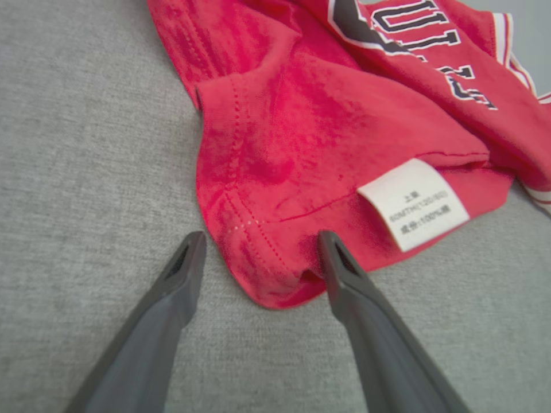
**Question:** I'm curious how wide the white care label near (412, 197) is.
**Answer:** 1.0 inches.

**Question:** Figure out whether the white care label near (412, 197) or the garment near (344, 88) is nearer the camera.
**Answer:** The white care label.

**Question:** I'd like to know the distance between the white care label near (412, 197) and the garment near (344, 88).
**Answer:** 2.6 inches.

